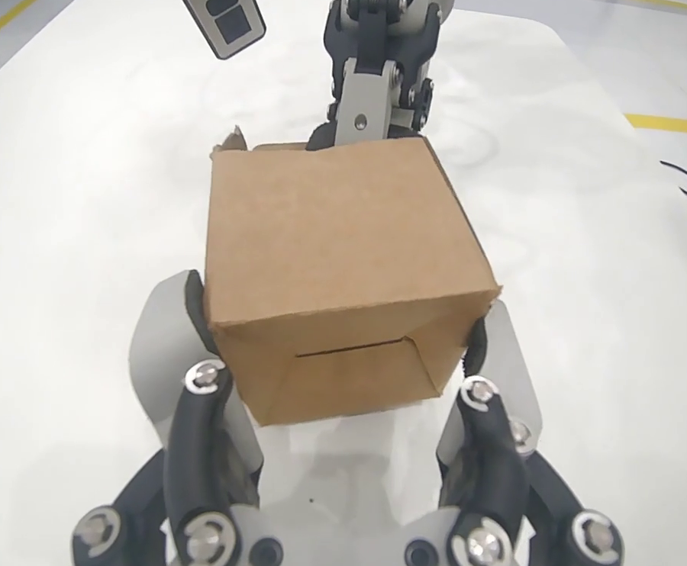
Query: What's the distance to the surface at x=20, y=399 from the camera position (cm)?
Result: Roughly 15.7 cm.
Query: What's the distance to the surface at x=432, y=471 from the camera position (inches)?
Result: Depth: 5.9 in.
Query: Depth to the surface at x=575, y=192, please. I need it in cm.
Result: The camera is 27.1 cm from the surface at x=575, y=192.
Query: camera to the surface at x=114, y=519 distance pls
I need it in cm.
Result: About 7.0 cm.
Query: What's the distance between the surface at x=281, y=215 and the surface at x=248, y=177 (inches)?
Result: They're about 0.8 in apart.
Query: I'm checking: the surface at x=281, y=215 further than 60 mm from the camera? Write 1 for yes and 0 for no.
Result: 1
